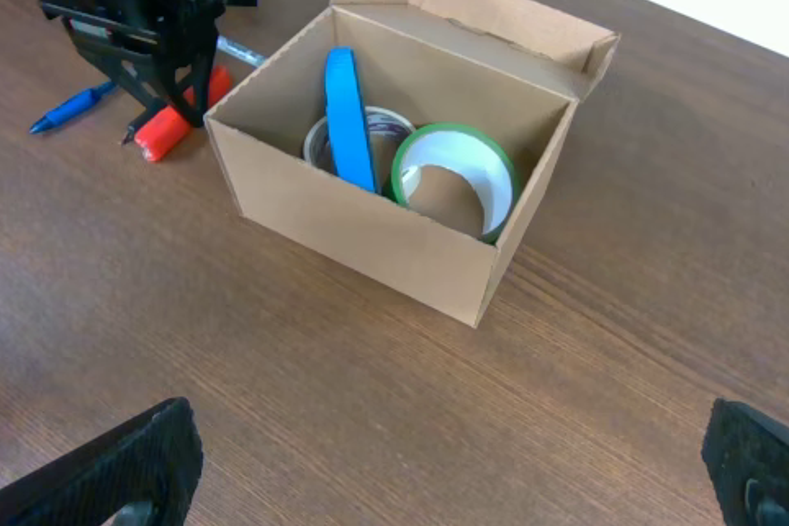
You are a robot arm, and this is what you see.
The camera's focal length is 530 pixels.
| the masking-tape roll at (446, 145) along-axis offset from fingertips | 29.6cm |
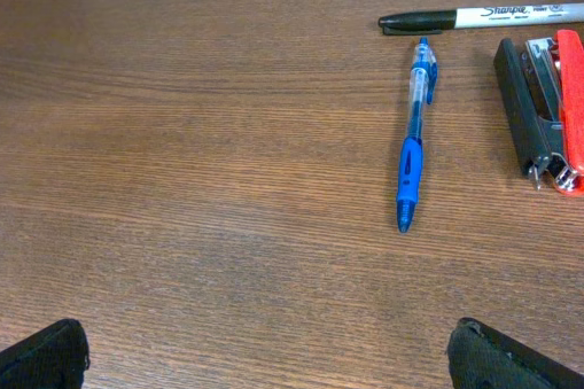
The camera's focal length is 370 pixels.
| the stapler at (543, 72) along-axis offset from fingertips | 14.7cm |
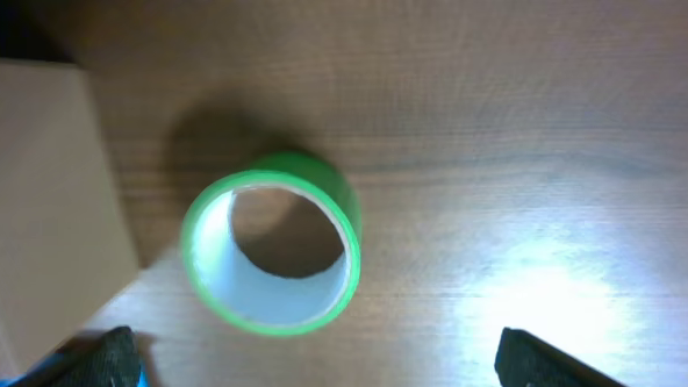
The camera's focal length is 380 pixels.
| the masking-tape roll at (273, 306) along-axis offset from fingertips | 9.5cm |
